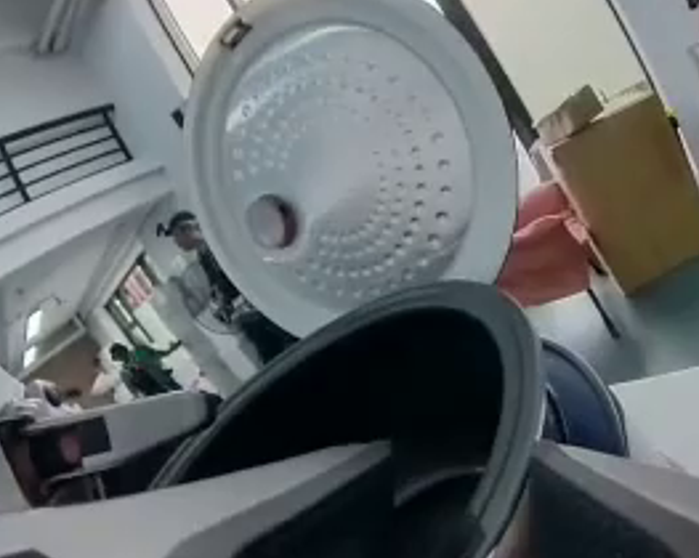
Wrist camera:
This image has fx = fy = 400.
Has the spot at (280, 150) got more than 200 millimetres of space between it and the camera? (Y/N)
Y

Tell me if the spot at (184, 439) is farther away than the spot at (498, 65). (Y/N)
N

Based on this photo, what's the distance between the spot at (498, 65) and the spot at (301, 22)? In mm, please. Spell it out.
two thousand eight hundred twenty-nine millimetres

